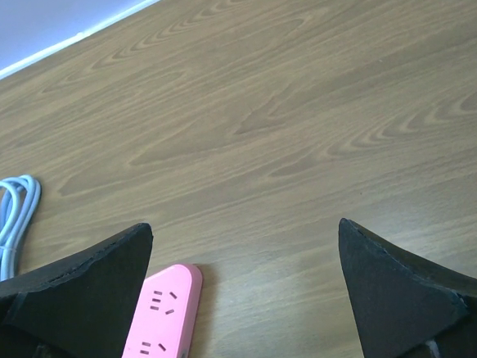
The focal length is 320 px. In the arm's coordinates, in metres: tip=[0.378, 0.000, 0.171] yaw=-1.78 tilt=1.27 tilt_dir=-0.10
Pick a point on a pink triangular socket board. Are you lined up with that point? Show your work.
Pink triangular socket board: at (159, 334)
Where the gripper would land if lowered vertically: (306, 269)
Gap right in the picture ≈ -0.119 m
Gap up in the picture ≈ -0.051 m
Picture right, in the arm's axes = (cos(yaw), sin(yaw)) = (cos(-1.78), sin(-1.78)) = (-0.208, -0.978)
Picture up, in the arm's axes = (-sin(yaw), cos(yaw)) = (0.978, -0.208)
Move = gap right × picture right + gap up × picture up = -0.119 × (-0.208, -0.978) + (-0.051) × (0.978, -0.208) = (-0.025, 0.127) m
Goal = tip + move = (0.378, 0.000) + (-0.025, 0.127) = (0.353, 0.127) m
Distance to move = √((-0.025)² + 0.127²) = 0.129 m
Lined up (within 0.02 m)? 0.129 ≥ 0.02, so no
